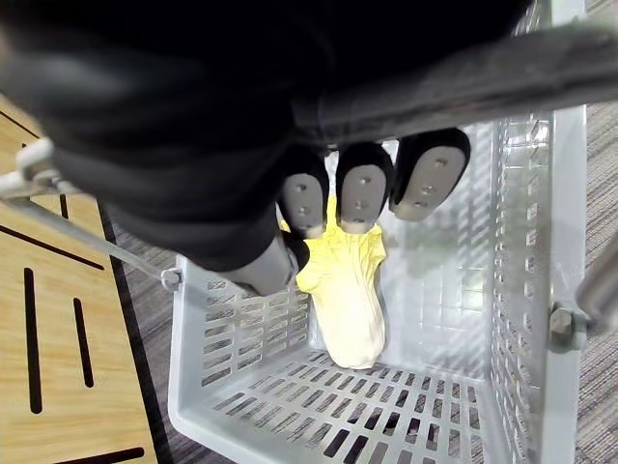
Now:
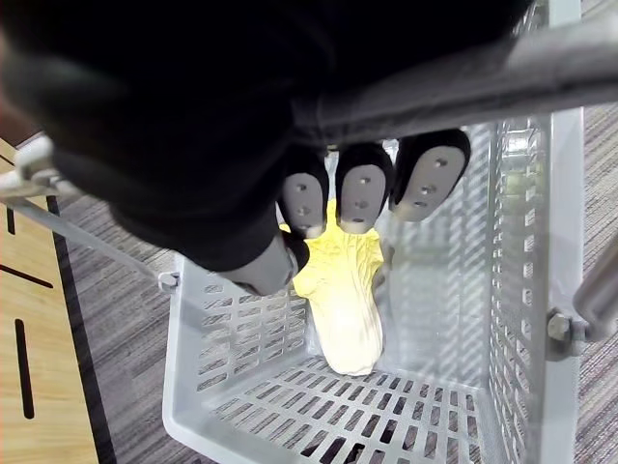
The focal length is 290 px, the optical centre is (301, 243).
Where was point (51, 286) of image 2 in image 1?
[102, 268]
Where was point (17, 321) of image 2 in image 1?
[75, 300]
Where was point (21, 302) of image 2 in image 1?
[77, 282]
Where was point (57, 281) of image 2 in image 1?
[107, 263]
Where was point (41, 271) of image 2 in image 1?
[93, 254]
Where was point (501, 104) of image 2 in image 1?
on the gripper
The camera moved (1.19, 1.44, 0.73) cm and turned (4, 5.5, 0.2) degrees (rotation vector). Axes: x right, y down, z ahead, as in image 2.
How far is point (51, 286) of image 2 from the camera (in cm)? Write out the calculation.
Match in image 1: (102, 268)
Lens distortion: small
Corrected for the turn = (102, 268) rotated by (-4, -5.5, -0.2) degrees = (56, 292)
Parallax in y = 292 - 286 = 6 px, too small to triangulate
Estimated depth ≈ 81.7 cm
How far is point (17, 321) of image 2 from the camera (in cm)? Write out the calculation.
Match in image 1: (75, 300)
Lens distortion: small
Corrected for the turn = (75, 300) rotated by (-4, -5.5, -0.2) degrees = (22, 328)
Parallax in y = 328 - 321 = 7 px, too small to triangulate
Estimated depth ≈ 67.0 cm
